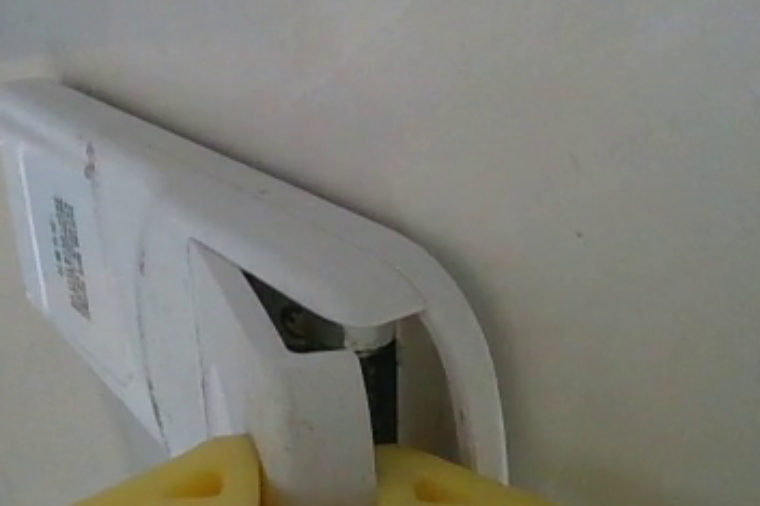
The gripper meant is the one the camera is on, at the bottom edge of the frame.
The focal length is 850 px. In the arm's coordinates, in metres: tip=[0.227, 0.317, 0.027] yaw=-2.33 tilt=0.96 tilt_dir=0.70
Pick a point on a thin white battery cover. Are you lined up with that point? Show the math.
Thin white battery cover: pixel (308, 392)
Going straight down, the gripper lands at: (450, 429)
Error right in the image ≈ 0.005 m, after correcting for the viewing angle (in raw pixels, the point is left of the landing spot)
Error up in the image ≈ 0.018 m
Image right, in the arm's axes = (cos(yaw), sin(yaw)) = (cos(-2.33), sin(-2.33)) = (-0.688, -0.725)
Image up, in the arm's axes = (-sin(yaw), cos(yaw)) = (0.725, -0.688)
Move = error right × image right + error up × image up = 0.005 × (-0.688, -0.725) + 0.018 × (0.725, -0.688) = (0.010, -0.016) m
Goal = tip + move = (0.227, 0.317) + (0.010, -0.016) = (0.237, 0.301) m
Distance to move = √(0.010² + (-0.016)²) = 0.019 m
Lined up (within 0.02 m)? 0.019 < 0.02, so yes
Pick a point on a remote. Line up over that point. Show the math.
Remote: pixel (93, 235)
Going straight down, the gripper lands at: (450, 429)
Error right in the image ≈ -0.070 m
Error up in the image ≈ 0.004 m
Image right, in the arm's axes = (cos(yaw), sin(yaw)) = (cos(-2.33), sin(-2.33)) = (-0.688, -0.725)
Image up, in the arm's axes = (-sin(yaw), cos(yaw)) = (0.725, -0.688)
Move = error right × image right + error up × image up = -0.070 × (-0.688, -0.725) + 0.004 × (0.725, -0.688) = (0.051, 0.048) m
Goal = tip + move = (0.227, 0.317) + (0.051, 0.048) = (0.278, 0.365) m
Distance to move = √(0.051² + 0.048²) = 0.070 m
Lined up already (within 0.02 m)? 0.070 ≥ 0.02, so no
